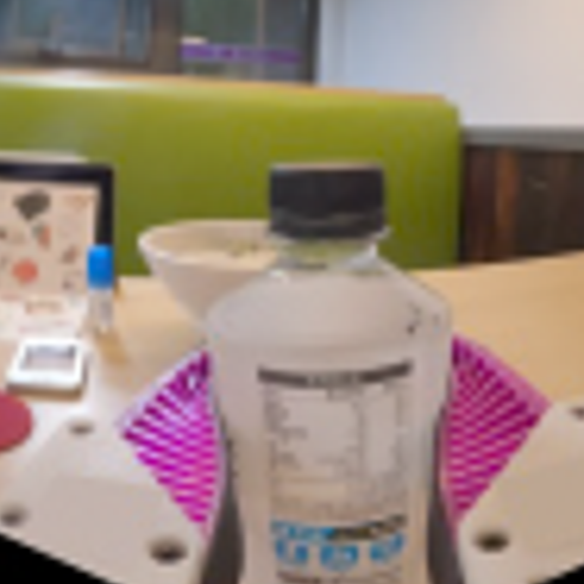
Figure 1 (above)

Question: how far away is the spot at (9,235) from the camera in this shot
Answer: Around 2.0 ft

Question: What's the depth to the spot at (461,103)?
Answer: Around 5.9 ft

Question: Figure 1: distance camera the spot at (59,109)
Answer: Around 3.6 ft

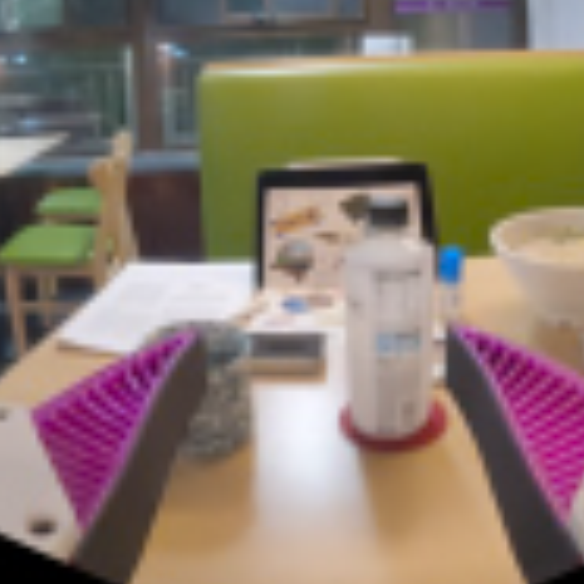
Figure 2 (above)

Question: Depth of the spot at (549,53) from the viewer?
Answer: Around 3.8 ft

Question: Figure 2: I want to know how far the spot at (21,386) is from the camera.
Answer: Around 1.7 ft

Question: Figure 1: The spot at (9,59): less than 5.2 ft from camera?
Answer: No

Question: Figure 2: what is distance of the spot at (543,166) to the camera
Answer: Around 4.1 ft

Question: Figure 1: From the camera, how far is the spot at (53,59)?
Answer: Around 8.7 ft

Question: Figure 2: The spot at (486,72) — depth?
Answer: Around 3.8 ft

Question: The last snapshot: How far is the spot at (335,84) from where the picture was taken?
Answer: Around 4.0 ft

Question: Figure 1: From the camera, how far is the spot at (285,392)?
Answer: Around 0.3 ft

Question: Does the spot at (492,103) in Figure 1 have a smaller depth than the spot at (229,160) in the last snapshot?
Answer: No

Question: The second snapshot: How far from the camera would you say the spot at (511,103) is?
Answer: Around 3.9 ft

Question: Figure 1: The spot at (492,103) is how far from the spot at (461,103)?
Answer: Around 0.6 ft

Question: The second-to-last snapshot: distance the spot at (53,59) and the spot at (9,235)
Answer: Around 8.4 ft

